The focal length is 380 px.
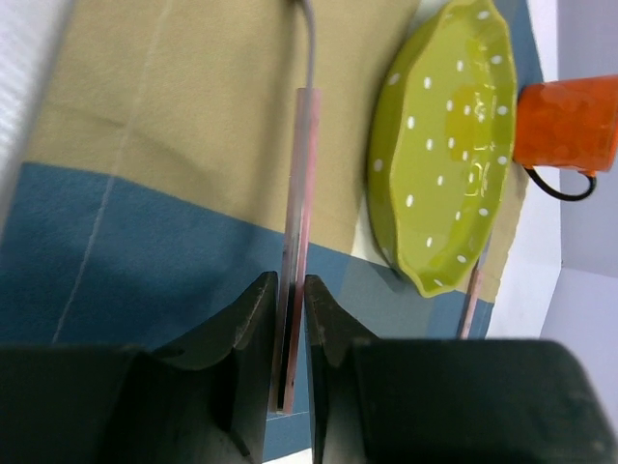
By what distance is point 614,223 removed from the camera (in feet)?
2.33

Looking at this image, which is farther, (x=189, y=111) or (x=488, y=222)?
(x=488, y=222)

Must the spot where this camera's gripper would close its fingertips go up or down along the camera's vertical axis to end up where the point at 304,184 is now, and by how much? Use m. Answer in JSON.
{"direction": "up", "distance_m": 0.036}

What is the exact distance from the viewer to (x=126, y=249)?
11.5 centimetres

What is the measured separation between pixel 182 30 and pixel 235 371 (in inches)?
4.07

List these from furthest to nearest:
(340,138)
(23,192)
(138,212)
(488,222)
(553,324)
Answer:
(553,324) > (488,222) > (340,138) > (138,212) > (23,192)

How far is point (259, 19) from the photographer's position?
0.442 ft

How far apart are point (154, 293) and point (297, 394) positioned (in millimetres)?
104

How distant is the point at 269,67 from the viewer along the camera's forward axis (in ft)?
0.47

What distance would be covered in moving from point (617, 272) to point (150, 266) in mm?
1022

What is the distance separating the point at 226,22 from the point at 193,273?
8.6cm

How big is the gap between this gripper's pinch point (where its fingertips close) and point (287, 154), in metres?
0.05

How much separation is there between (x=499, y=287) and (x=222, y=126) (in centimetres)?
44.2

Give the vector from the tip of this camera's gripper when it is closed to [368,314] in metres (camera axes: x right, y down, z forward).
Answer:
(0.045, 0.031, 0.086)

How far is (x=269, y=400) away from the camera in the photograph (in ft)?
0.41

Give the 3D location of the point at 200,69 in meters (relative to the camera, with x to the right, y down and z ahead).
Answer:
(-0.034, -0.055, 0.121)

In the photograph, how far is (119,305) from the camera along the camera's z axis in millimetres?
116

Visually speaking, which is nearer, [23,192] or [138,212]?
[23,192]

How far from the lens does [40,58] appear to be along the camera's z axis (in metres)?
0.09

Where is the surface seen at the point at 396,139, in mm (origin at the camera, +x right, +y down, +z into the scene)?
(46, -49, 188)

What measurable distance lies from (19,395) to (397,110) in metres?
0.19

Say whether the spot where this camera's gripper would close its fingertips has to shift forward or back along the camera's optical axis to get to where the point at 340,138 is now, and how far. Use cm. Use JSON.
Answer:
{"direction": "forward", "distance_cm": 3.3}

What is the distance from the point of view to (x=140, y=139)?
4.39 inches

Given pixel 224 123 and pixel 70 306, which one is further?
pixel 224 123

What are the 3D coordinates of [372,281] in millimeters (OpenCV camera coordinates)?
(41, 27, 232)

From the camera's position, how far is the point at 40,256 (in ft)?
0.32

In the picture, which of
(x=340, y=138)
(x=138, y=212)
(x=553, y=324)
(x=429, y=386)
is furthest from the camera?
(x=553, y=324)
